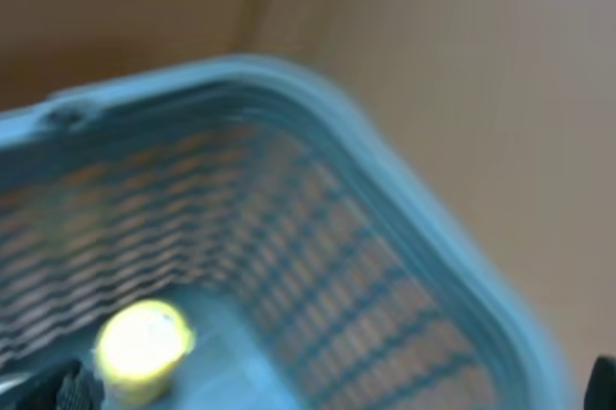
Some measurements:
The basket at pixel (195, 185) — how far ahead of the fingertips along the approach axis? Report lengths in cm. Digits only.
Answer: 28.0
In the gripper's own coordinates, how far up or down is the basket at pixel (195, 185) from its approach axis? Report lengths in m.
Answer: down by 0.078
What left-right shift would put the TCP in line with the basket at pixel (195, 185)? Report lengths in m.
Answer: left by 0.112
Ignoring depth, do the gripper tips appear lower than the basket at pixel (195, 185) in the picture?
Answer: yes
